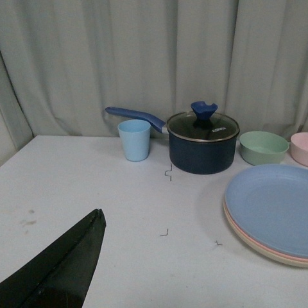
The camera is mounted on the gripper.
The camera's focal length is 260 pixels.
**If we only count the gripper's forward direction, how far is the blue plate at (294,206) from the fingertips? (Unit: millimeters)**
289 mm

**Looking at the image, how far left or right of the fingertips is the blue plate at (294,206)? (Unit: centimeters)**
21 cm to the right

